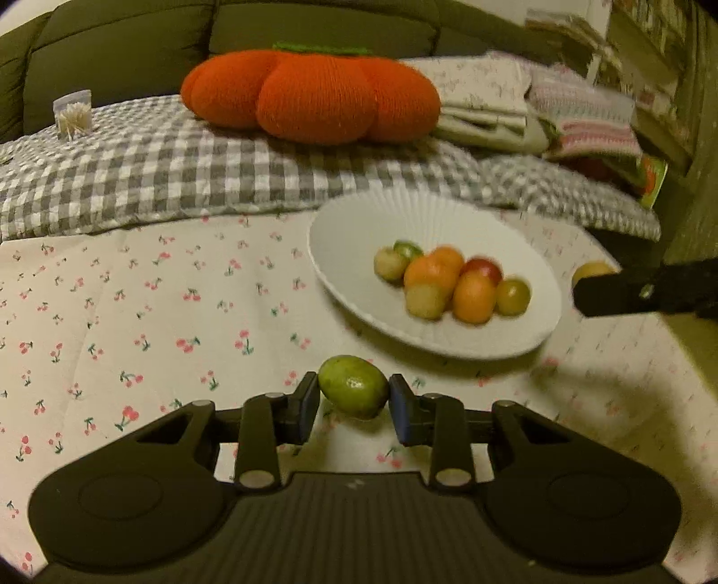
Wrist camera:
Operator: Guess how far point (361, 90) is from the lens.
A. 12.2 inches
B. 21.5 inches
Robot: A. 12.2 inches
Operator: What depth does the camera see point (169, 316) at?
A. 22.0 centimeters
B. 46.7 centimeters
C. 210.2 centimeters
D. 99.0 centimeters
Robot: A. 22.0 centimeters
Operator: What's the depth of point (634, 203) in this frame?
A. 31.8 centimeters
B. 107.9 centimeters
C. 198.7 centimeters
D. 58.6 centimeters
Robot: D. 58.6 centimeters
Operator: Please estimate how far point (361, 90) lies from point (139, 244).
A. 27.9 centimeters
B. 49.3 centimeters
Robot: A. 27.9 centimeters
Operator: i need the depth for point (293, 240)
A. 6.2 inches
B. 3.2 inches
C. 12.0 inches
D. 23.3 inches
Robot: C. 12.0 inches
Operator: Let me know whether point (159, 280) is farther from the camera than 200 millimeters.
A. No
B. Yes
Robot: B. Yes
